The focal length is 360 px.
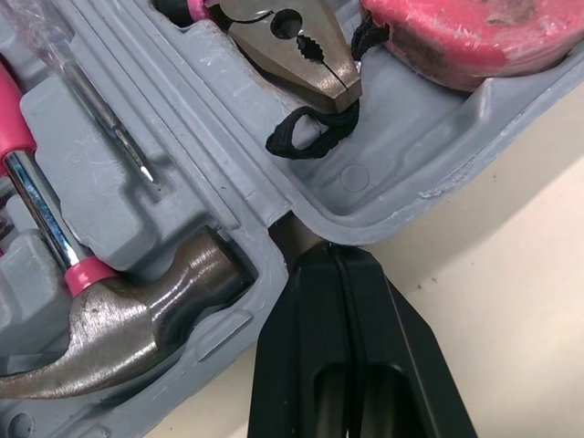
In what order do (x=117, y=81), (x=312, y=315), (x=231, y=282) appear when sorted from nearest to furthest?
1. (x=312, y=315)
2. (x=231, y=282)
3. (x=117, y=81)

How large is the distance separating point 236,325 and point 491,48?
0.090 metres

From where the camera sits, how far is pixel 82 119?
10.8 centimetres

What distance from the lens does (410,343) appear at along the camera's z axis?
6.2 cm

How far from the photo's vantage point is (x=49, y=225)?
101 millimetres

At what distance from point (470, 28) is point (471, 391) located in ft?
0.305

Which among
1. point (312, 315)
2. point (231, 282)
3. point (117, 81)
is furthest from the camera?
point (117, 81)

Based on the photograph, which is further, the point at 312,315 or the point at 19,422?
the point at 19,422

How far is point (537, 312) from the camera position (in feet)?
0.316

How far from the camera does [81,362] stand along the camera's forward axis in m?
0.089

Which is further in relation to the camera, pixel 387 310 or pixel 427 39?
pixel 427 39

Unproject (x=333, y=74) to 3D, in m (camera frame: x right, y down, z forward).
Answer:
(0.010, -0.040, 0.098)

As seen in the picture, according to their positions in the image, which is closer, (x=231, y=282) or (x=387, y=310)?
(x=387, y=310)

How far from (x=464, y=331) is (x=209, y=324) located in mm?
68

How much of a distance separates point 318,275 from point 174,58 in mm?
79

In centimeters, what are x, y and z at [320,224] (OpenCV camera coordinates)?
(0.6, 0.1, 8.6)

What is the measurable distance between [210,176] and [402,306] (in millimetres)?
58

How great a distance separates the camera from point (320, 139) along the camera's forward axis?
0.097 meters

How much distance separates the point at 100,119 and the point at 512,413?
14.2cm

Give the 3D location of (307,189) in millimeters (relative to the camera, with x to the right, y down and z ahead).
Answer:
(3, -8, 101)

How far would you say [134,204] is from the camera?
10.0 cm

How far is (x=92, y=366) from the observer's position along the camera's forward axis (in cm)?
8.8

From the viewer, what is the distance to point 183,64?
0.106m
